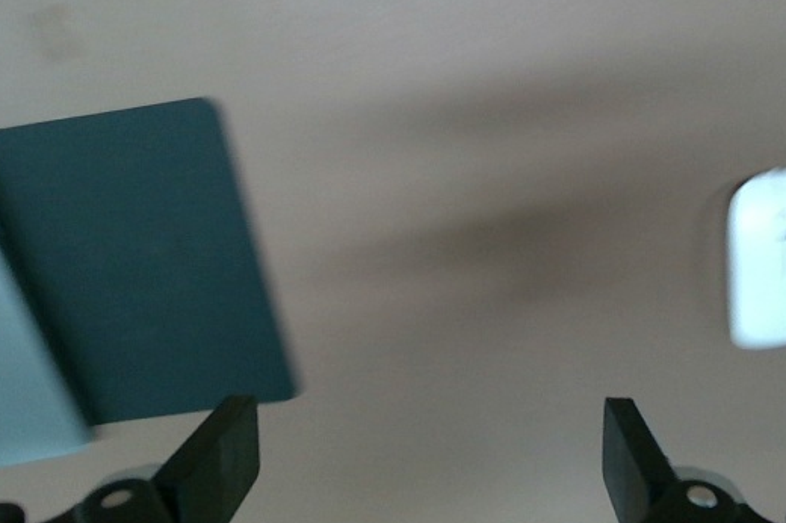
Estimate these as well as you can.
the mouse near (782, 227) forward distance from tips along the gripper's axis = 18.1 cm.
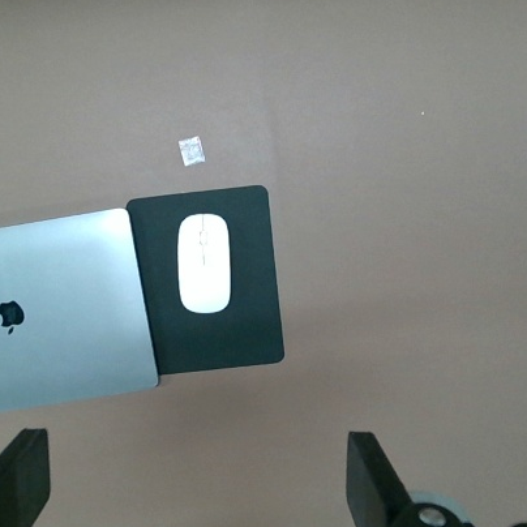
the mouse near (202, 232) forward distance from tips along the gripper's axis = 41.9 cm.
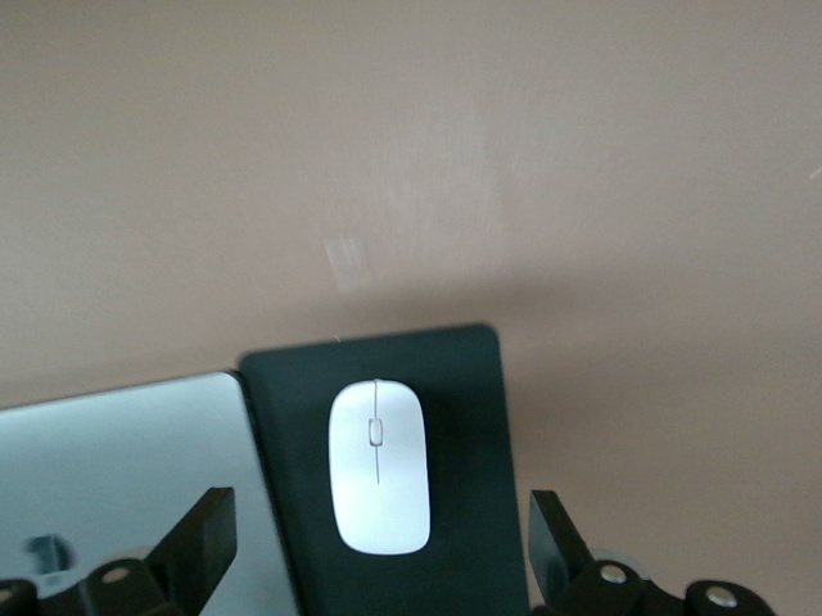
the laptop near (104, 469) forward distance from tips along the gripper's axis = 14.2 cm.
